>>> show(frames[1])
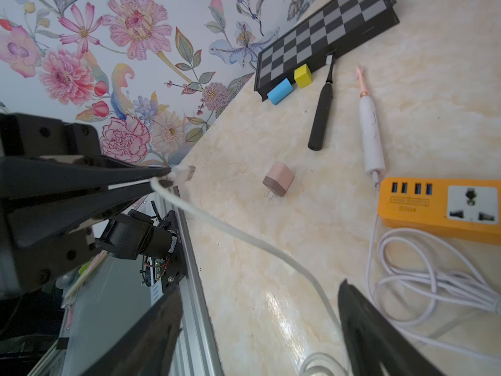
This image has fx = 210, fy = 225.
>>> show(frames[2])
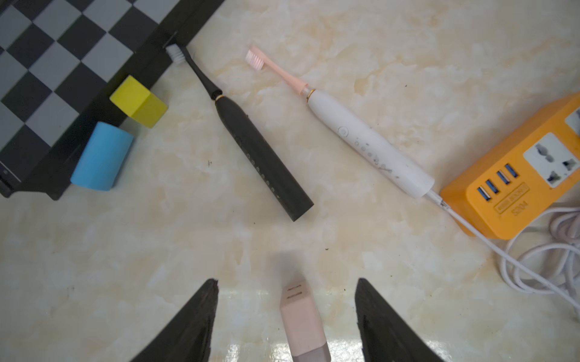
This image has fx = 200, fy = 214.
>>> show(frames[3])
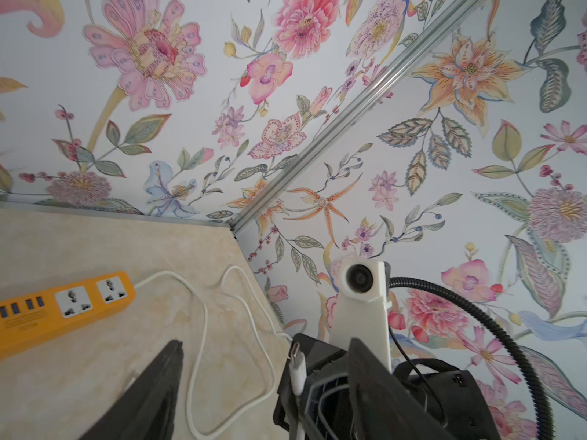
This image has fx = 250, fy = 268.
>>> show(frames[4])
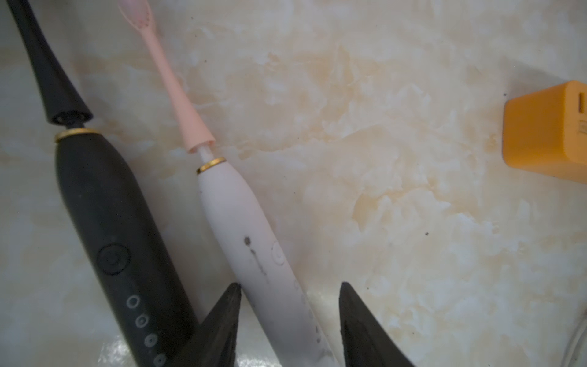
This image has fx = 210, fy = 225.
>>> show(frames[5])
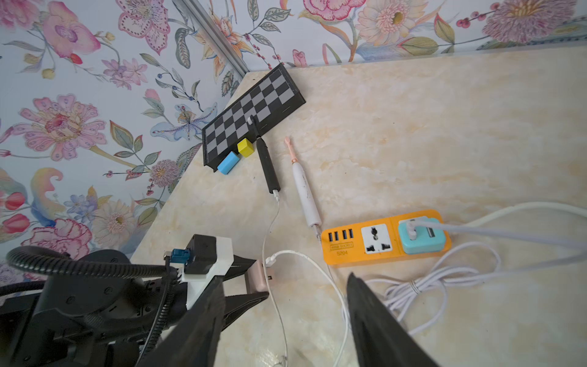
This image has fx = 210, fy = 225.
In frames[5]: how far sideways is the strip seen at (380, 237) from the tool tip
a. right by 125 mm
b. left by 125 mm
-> a.
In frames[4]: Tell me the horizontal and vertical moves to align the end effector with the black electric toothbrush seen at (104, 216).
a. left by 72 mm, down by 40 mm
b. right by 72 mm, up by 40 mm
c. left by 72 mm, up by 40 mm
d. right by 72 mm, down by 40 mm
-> c.
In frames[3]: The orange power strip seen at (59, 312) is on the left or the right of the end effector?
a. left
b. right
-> a.
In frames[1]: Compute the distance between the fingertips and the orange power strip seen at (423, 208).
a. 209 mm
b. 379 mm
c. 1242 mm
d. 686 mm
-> a.
